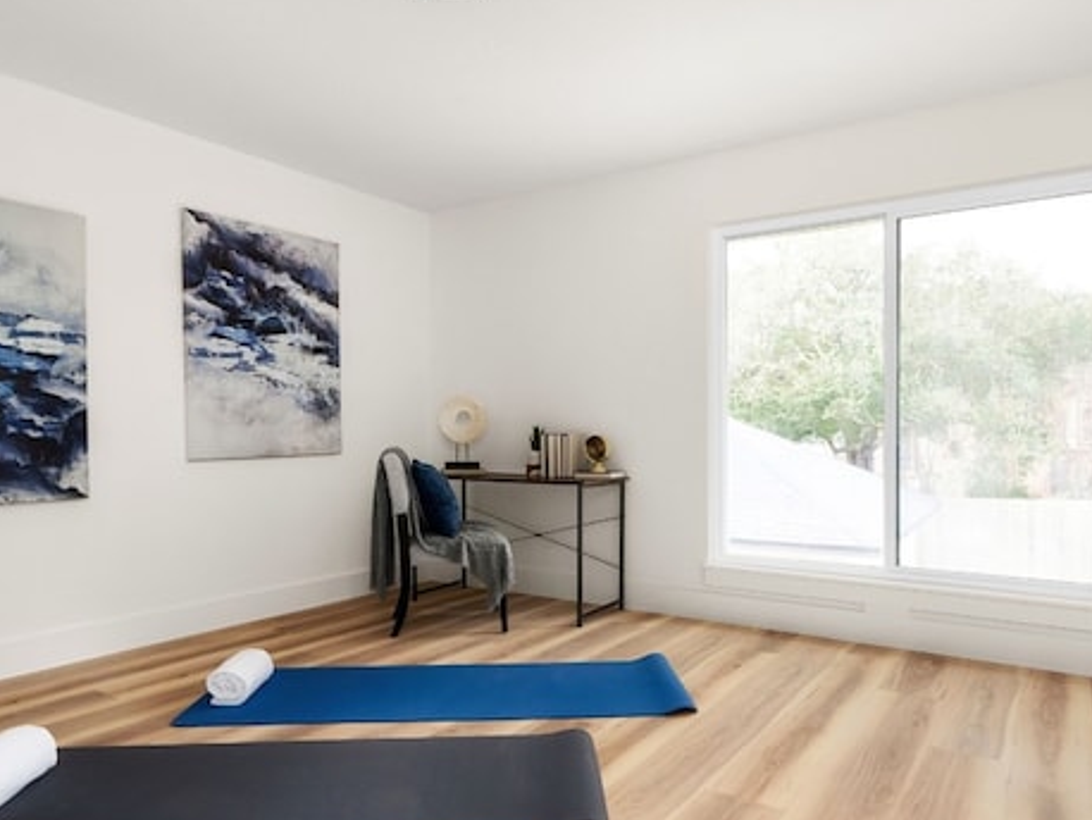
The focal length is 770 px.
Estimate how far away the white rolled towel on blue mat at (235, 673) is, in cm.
294.5
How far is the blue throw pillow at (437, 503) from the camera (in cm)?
403.1
